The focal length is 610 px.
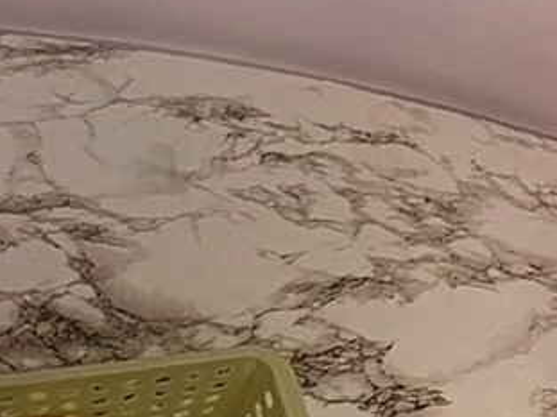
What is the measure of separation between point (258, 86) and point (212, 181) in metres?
0.131

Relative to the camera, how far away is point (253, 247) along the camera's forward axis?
42.5 cm

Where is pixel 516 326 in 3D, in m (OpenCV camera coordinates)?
(0.190, 0.092, 0.450)

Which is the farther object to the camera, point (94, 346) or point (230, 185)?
point (230, 185)

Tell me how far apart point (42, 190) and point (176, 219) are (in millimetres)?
98

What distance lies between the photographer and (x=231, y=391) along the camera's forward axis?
300 millimetres

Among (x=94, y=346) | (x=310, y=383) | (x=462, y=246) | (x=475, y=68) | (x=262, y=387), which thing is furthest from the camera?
(x=475, y=68)

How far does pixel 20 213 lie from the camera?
38.7 centimetres

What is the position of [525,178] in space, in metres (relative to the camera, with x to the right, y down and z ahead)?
(0.251, -0.035, 0.582)

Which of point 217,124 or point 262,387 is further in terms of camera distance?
point 217,124

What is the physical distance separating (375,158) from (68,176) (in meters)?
0.259

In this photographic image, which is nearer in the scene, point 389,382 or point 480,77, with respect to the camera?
point 389,382

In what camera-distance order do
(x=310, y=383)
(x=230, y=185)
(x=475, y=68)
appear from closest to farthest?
(x=310, y=383), (x=230, y=185), (x=475, y=68)

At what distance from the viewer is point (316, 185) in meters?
0.482

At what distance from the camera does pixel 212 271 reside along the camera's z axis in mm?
403

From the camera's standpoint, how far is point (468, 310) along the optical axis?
446mm

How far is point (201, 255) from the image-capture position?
1.338 feet

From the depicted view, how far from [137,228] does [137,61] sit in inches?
7.25

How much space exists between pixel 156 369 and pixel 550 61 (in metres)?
0.537

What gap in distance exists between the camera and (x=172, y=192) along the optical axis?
0.436 metres

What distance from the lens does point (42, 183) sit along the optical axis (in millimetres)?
407

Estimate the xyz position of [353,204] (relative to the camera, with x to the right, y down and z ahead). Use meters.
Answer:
(0.060, -0.003, 0.482)

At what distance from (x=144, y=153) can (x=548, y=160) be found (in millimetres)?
431
